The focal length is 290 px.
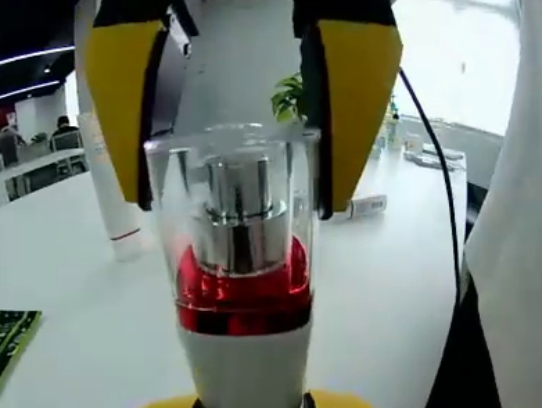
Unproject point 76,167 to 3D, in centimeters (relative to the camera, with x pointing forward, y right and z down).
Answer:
(274.1, -212.3, -51.4)

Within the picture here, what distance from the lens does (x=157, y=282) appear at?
0.284m

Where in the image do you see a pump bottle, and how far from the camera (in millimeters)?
(243, 328), 68 millimeters

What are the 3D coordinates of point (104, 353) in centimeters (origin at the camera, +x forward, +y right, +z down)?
(18.5, -13.5, 11.5)

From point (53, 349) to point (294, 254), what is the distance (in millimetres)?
251

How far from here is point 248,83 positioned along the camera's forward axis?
9.574 ft

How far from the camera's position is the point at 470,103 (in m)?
1.851

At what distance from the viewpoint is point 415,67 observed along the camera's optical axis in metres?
2.032

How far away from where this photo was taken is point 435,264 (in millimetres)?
314

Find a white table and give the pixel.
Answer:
(70, 314)

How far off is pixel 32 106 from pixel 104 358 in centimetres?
635.6

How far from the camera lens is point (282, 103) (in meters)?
1.207

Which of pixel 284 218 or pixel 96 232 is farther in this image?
pixel 96 232

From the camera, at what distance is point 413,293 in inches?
10.27

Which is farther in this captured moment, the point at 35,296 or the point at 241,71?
the point at 241,71

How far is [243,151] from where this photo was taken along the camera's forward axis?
0.061 m

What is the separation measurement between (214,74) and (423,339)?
340.0cm

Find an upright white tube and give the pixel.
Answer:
[114, 189]

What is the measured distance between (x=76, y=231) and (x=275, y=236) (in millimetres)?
490
